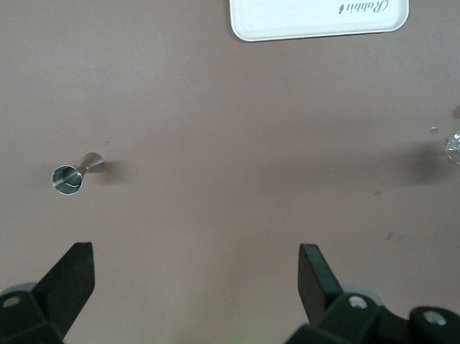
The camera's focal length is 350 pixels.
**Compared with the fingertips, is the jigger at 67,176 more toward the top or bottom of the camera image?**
The jigger at 67,176 is closer to the top edge than the fingertips.

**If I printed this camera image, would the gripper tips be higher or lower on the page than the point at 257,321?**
The gripper tips are higher in the camera image.

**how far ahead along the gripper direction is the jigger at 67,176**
Counting only the direction the gripper points, the jigger at 67,176 is ahead of the jaw tips by 0.383 meters.

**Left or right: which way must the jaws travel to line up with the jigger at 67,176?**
In this image, the jigger at 67,176 sits on the gripper's left.

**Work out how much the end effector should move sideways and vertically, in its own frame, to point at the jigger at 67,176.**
The sideways and vertical offset from the gripper's axis to the jigger at 67,176 is 0.228 meters left and 0.040 meters down.

